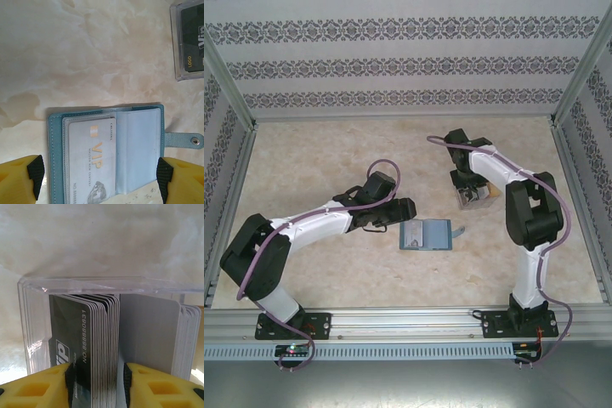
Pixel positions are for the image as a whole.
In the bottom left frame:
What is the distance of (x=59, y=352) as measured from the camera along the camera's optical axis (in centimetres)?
10.0

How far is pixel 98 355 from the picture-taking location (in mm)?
80

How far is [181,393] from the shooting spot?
6.1cm

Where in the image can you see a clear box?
(35,327)

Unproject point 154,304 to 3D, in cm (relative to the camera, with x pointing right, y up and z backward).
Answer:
(2.4, 0.1, -7.8)

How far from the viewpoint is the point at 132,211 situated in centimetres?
12.4

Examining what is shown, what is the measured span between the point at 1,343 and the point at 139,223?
0.445ft

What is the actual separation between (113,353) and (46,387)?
0.035 metres

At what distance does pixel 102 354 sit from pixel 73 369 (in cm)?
2.1

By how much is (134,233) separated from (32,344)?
114 mm

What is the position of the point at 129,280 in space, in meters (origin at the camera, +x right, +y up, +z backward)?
(0.022, 0.021, -0.136)

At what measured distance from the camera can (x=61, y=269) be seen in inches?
4.67

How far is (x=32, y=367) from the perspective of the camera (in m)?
0.129

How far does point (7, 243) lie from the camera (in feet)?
0.344

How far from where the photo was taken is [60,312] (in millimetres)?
93

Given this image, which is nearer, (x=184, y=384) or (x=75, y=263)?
(x=184, y=384)

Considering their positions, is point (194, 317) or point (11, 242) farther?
point (11, 242)

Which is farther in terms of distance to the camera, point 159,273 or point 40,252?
point 159,273
